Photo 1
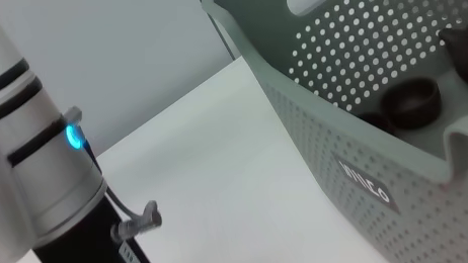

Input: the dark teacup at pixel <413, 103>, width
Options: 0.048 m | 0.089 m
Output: 0.048 m
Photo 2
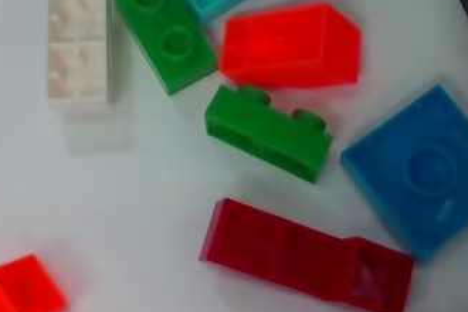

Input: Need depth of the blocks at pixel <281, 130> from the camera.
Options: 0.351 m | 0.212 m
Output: 0.212 m
